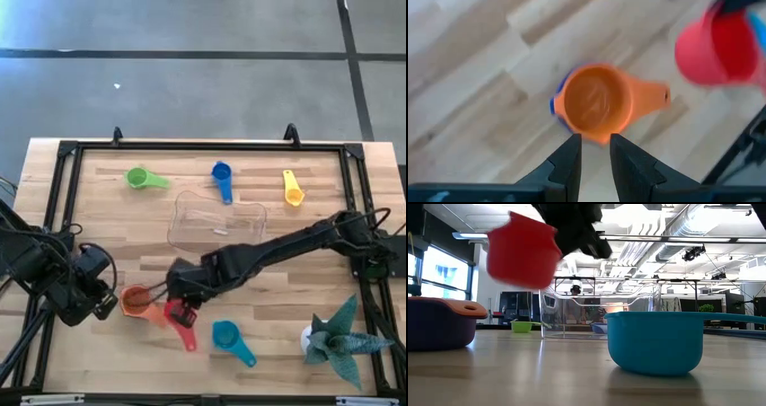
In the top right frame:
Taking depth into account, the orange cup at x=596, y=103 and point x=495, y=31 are 5.8 inches apart.
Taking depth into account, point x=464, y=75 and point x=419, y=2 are 3.5 inches apart.
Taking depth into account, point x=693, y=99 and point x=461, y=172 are 13.2 inches apart.
